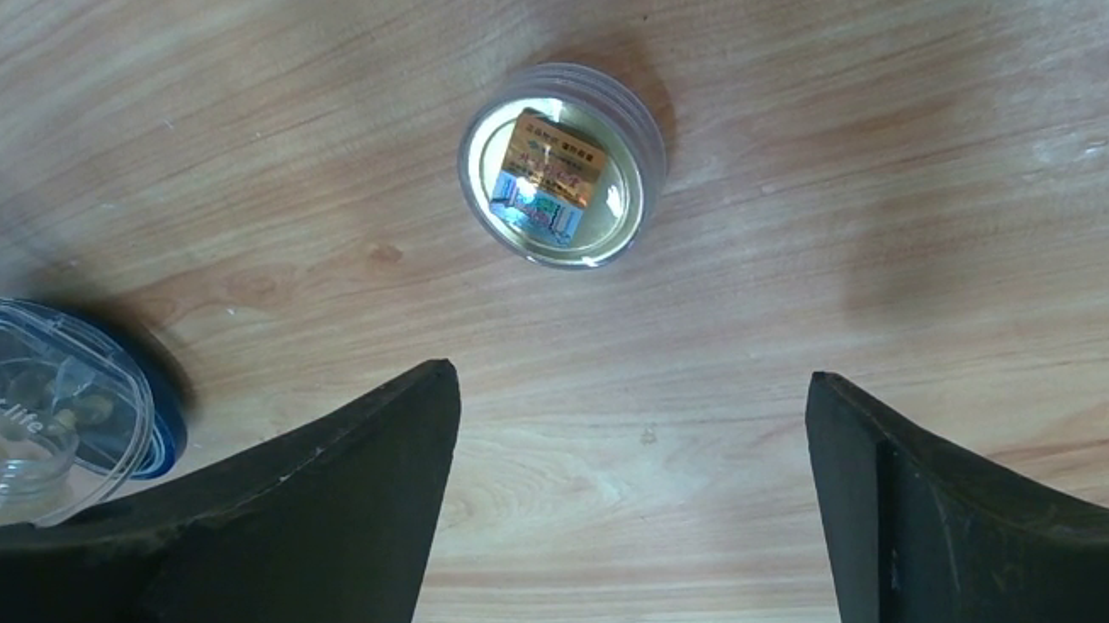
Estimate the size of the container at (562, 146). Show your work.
Actual span ≈ 4.1 cm
Opposite edges: (495, 237), (636, 97)
Apparent span = √((636 - 495)² + (237 - 97)²) = 199 px
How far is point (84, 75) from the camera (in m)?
0.169
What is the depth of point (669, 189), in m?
0.153
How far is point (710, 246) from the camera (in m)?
0.159
